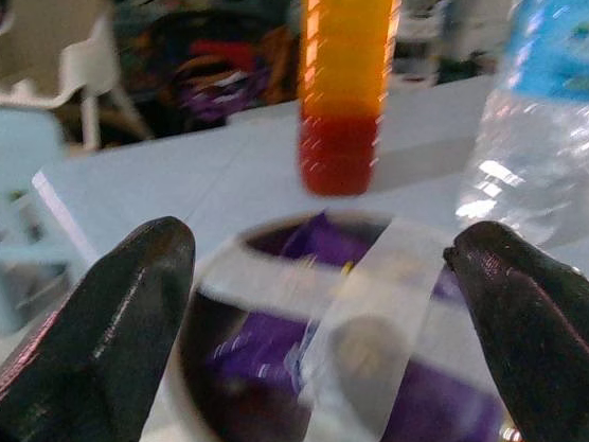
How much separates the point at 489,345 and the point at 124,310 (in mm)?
69

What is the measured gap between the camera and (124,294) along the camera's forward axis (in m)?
0.066

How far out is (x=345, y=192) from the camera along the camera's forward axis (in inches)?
11.96

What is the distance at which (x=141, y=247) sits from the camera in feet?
0.259

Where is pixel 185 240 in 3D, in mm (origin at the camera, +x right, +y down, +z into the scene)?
(-24, 4, 96)

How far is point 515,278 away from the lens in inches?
2.97

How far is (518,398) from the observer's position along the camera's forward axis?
80mm

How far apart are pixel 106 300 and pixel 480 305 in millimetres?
72

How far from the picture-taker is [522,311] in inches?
2.96

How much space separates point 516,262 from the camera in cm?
7.6

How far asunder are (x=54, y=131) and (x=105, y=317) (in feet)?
2.960

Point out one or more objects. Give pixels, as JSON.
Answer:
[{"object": "water bottle", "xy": [560, 98]}, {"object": "juice bottle", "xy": [341, 77]}]

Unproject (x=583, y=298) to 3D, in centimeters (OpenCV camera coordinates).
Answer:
(4.5, 1.2, 6.8)

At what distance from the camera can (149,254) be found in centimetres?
7.8
